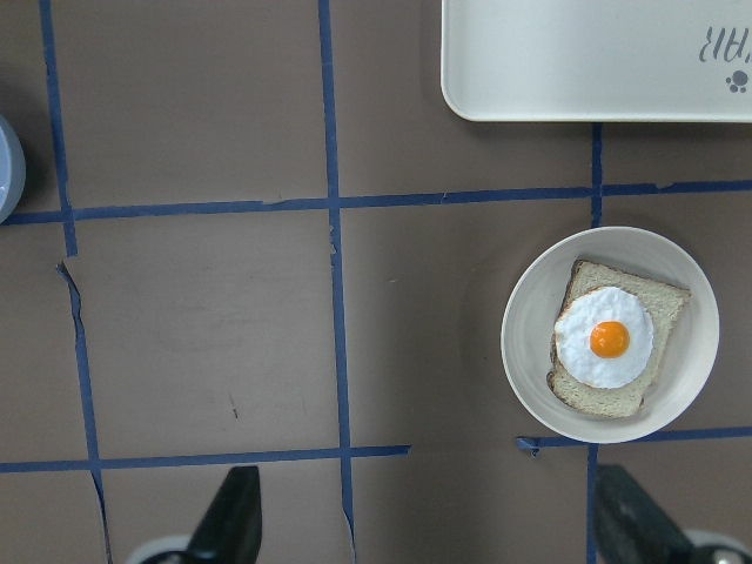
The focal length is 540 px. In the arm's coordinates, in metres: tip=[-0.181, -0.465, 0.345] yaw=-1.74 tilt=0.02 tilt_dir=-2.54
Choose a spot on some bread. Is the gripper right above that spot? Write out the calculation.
Bread: pixel (664, 300)
Spot straight below the gripper: (386, 299)
Gap right in the image: about 0.252 m
Gap up in the image: about -0.001 m
Image right, in the arm's axes = (cos(yaw), sin(yaw)) = (cos(-1.74), sin(-1.74)) = (-0.168, -0.986)
Image up, in the arm's axes = (-sin(yaw), cos(yaw)) = (0.986, -0.168)
Move = gap right * image right + gap up * image up = 0.252 * (-0.168, -0.986) + (-0.001) * (0.986, -0.168) = (-0.043, -0.248) m
Goal = tip + move = (-0.181, -0.465) + (-0.043, -0.248) = (-0.224, -0.713) m
Length of the move = sqrt((-0.043)^2 + (-0.248)^2) = 0.252 m
Lined up (within 0.02 m)? 0.252 >= 0.02, so no
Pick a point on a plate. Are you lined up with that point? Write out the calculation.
Plate: pixel (638, 252)
Spot straight below the gripper: (386, 299)
Gap right in the image: about 0.229 m
Gap up in the image: about 0.043 m
Image right, in the arm's axes = (cos(yaw), sin(yaw)) = (cos(-1.74), sin(-1.74)) = (-0.168, -0.986)
Image up, in the arm's axes = (-sin(yaw), cos(yaw)) = (0.986, -0.168)
Move = gap right * image right + gap up * image up = 0.229 * (-0.168, -0.986) + 0.043 * (0.986, -0.168) = (0.004, -0.233) m
Goal = tip + move = (-0.181, -0.465) + (0.004, -0.233) = (-0.177, -0.698) m
Length of the move = sqrt(0.004^2 + (-0.233)^2) = 0.233 m
Lined up (within 0.02 m)? 0.233 >= 0.02, so no
